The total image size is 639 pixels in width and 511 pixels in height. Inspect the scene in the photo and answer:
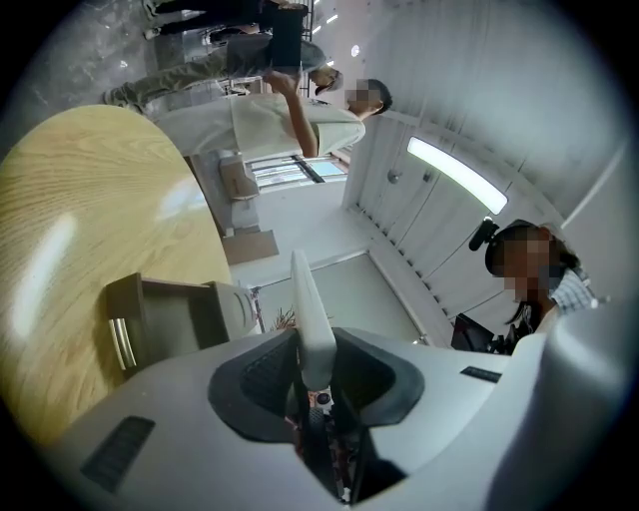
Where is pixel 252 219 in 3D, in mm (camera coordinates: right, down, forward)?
(-1221, -678, 2644)

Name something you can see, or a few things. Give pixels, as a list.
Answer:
- remote (309, 319)
- container (170, 316)

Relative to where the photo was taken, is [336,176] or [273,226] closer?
[273,226]

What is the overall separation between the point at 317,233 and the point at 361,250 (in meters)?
0.859

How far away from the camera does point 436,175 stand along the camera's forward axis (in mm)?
1361

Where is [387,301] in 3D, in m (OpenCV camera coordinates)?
(1.089, 0.724, 2.162)

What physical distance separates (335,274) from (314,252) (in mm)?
518

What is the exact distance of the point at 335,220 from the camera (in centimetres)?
292.3

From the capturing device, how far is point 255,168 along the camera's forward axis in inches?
183.32

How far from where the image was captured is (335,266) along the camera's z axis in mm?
2476

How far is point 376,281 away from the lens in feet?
7.734

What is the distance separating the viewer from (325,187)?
362.7 cm

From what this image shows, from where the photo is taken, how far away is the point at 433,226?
1621 millimetres

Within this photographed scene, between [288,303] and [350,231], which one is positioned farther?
[350,231]

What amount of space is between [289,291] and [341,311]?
0.829 metres

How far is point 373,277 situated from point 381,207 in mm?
1224

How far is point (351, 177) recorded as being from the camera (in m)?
2.549

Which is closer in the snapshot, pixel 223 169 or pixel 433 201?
pixel 433 201
